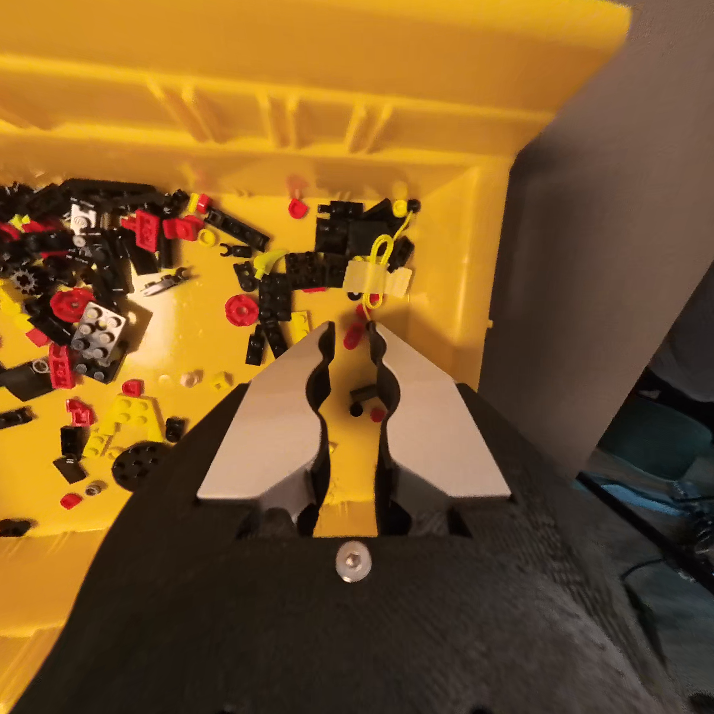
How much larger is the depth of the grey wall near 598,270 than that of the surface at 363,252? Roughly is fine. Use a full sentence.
The distance from the camera to the grey wall near 598,270 minus the distance to the surface at 363,252 comes out to 0.03 m.
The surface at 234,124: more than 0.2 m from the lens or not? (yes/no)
no
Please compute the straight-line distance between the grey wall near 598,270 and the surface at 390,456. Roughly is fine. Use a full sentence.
The 3D distance between the grey wall near 598,270 and the surface at 390,456 comes to 0.19 m.
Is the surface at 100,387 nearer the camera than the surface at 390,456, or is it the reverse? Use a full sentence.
Of the surface at 100,387 and the surface at 390,456, the one in front from the camera's view is the surface at 390,456.
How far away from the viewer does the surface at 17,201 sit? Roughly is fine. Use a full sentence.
The surface at 17,201 has a depth from the camera of 0.12 m.
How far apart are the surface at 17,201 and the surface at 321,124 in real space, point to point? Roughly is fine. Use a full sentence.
As the crow flies, the surface at 17,201 to the surface at 321,124 is 0.13 m.
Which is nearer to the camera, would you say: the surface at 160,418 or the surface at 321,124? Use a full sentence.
In the depth comparison of the surface at 160,418 and the surface at 321,124, the closer one is the surface at 321,124.
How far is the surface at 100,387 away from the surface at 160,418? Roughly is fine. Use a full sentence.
In the real scene, the surface at 100,387 and the surface at 160,418 are separated by 0.03 m, point to point.
